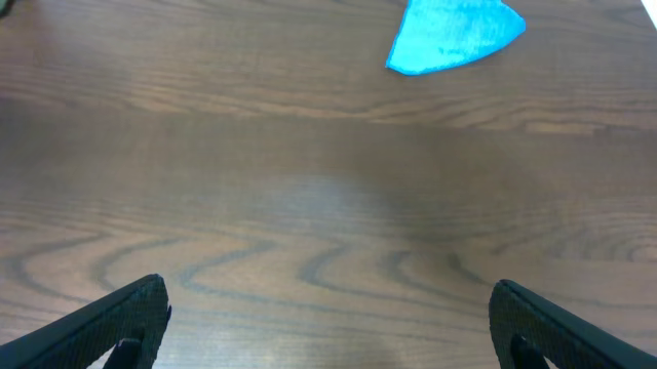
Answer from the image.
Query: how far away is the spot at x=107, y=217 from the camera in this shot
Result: Depth: 15.6 in.
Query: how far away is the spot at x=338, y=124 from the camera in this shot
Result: Depth: 18.2 in.
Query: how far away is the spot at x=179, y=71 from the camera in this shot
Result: Depth: 19.4 in.
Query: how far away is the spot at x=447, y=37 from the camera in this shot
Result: Depth: 20.0 in.
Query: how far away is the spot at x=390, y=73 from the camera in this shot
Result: Depth: 19.8 in.
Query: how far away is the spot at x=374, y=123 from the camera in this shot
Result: Depth: 18.3 in.
